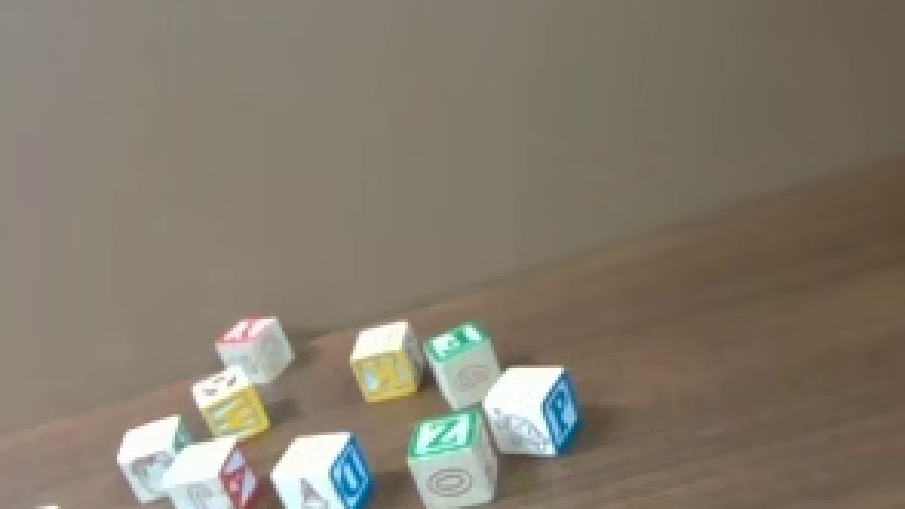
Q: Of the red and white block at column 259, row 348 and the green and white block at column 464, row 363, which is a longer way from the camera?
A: the red and white block
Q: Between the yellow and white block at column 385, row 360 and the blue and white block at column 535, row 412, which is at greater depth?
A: the yellow and white block
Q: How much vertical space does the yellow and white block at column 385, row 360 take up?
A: 1.2 inches
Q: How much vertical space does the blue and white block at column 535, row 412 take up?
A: 1.2 inches
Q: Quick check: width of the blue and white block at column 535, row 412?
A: 1.7 inches
